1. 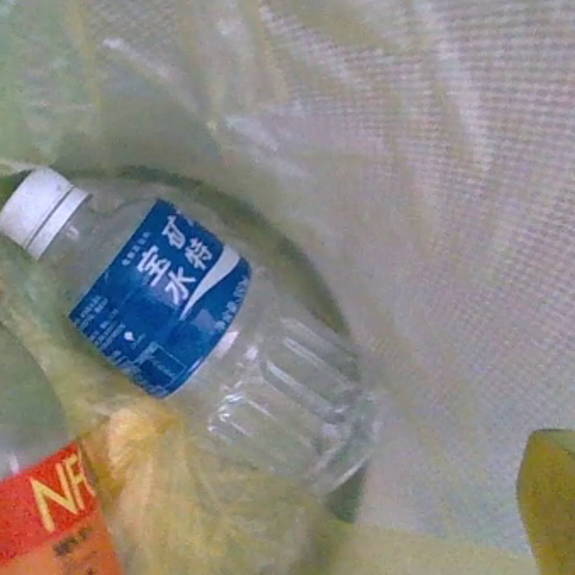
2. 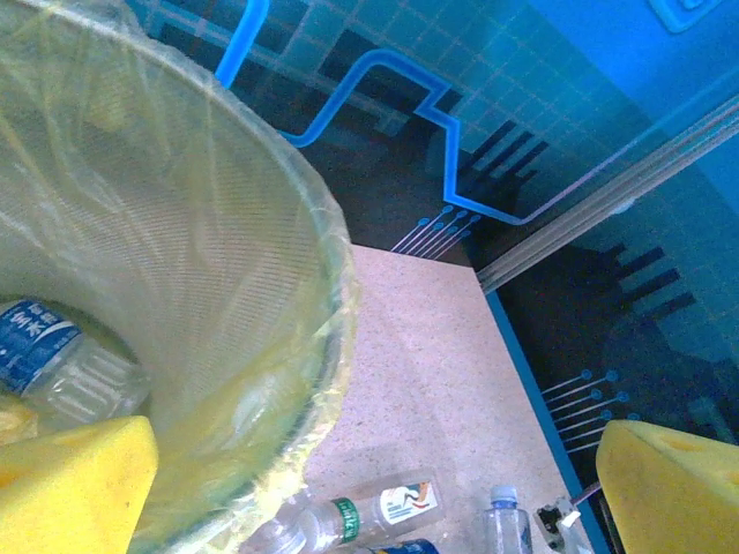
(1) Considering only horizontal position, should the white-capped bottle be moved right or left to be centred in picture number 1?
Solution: Right
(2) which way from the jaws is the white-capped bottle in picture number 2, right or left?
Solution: Left
